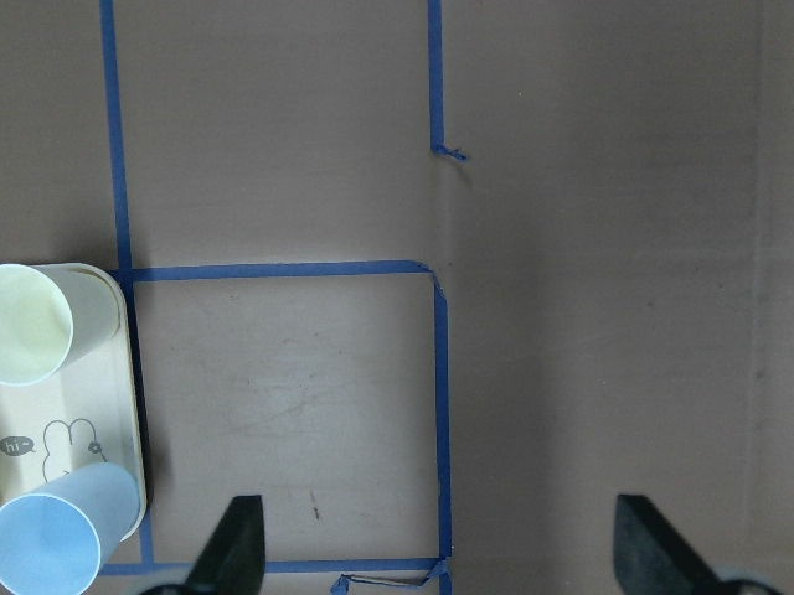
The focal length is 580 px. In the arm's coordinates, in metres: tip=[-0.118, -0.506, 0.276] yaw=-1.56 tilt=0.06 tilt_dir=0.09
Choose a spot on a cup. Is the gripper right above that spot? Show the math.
Cup: at (62, 529)
Where the gripper would land: (421, 354)
Offset right in the picture ≈ -0.272 m
Offset up in the picture ≈ -0.124 m
Picture right, in the arm's axes = (cos(yaw), sin(yaw)) = (cos(-1.56), sin(-1.56)) = (0.011, -1.000)
Picture up, in the arm's axes = (-sin(yaw), cos(yaw)) = (1.000, 0.011)
Move = offset right × picture right + offset up × picture up = -0.272 × (0.011, -1.000) + (-0.124) × (1.000, 0.011) = (-0.127, 0.271) m
Target = tip + move = (-0.118, -0.506) + (-0.127, 0.271) = (-0.245, -0.235) m
Length of the move = √((-0.127)² + 0.271²) = 0.299 m
Lined up (within 0.02 m)? 0.299 ≥ 0.02, so no
